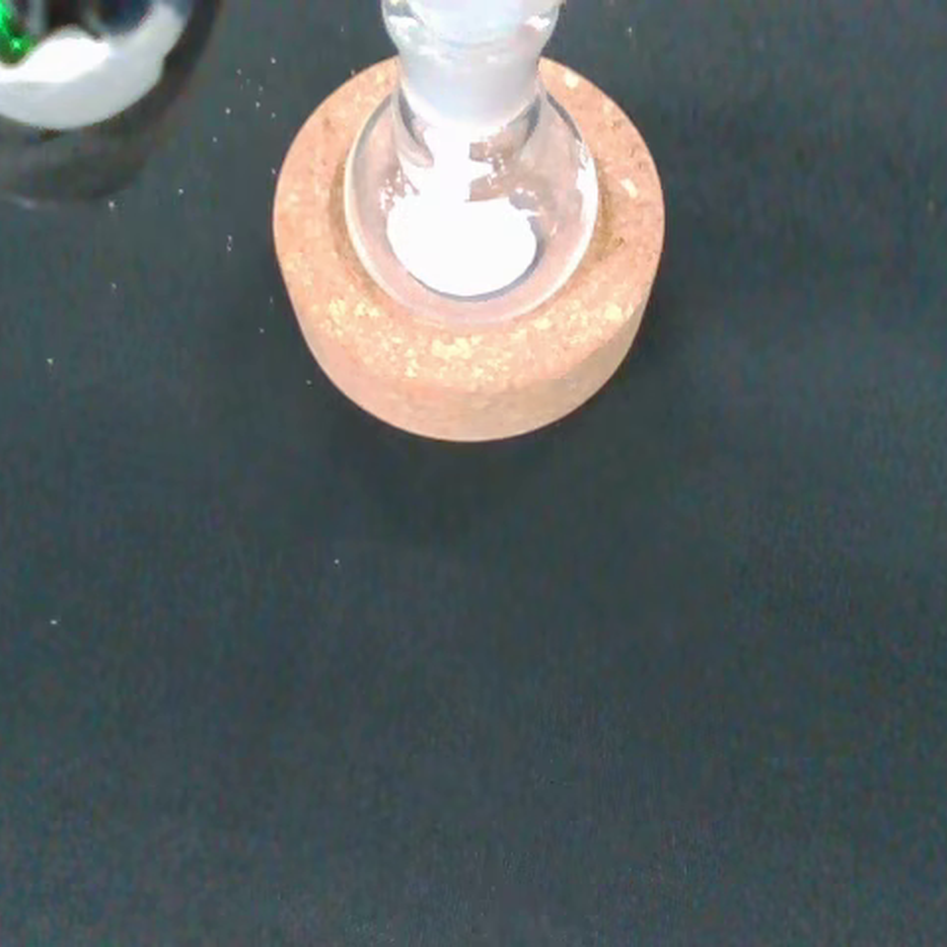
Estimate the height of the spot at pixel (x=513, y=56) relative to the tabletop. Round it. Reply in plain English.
It's 8 centimetres up.
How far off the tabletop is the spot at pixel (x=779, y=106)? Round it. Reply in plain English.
It's 0 centimetres up.
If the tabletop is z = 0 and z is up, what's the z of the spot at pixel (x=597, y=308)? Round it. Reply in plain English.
It's 3 centimetres up.
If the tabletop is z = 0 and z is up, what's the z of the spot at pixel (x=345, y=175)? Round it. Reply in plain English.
It's 3 centimetres up.
